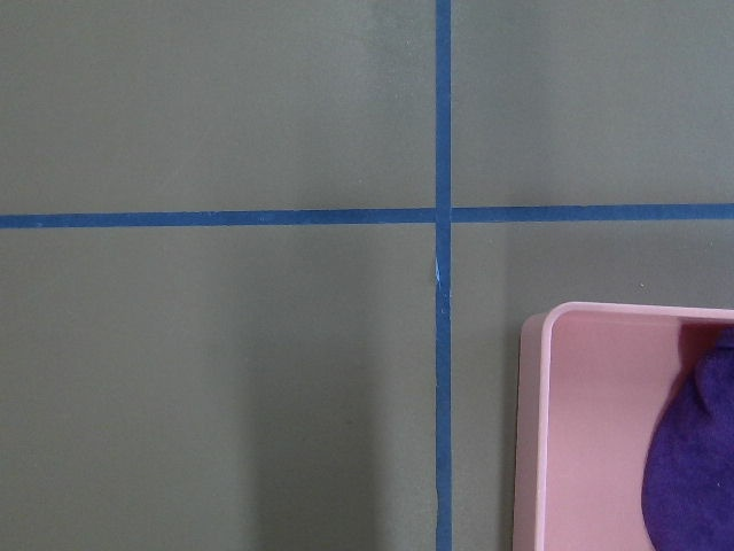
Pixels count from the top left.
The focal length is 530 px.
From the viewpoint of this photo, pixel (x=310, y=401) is 36.2 cm away.
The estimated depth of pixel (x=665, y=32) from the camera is 34.8 cm.
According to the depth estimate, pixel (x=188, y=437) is 36.9 cm from the camera.
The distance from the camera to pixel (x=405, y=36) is 36.4 cm.
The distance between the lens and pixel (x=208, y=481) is 36.7 cm.
